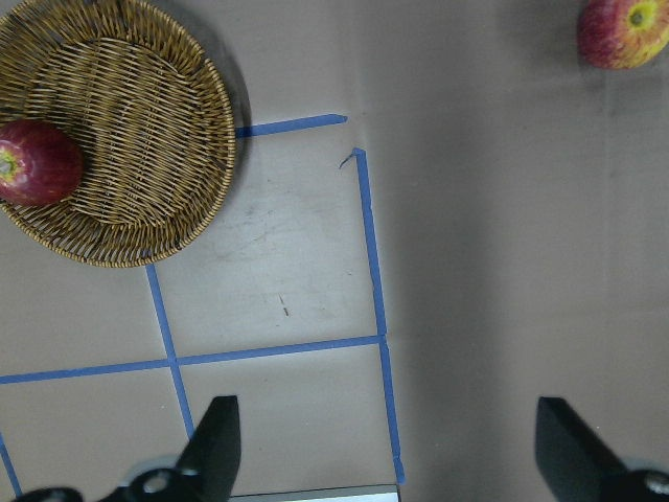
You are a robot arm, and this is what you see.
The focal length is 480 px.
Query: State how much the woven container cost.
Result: The photo doesn't show what it cost, so I can't tell.
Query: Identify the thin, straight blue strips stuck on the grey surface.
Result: Strips of blue tape
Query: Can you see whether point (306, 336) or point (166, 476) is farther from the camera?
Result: point (306, 336)
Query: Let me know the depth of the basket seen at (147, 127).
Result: roughly 18.5 inches
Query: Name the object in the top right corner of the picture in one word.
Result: Apple
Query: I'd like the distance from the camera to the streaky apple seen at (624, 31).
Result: roughly 15.1 inches
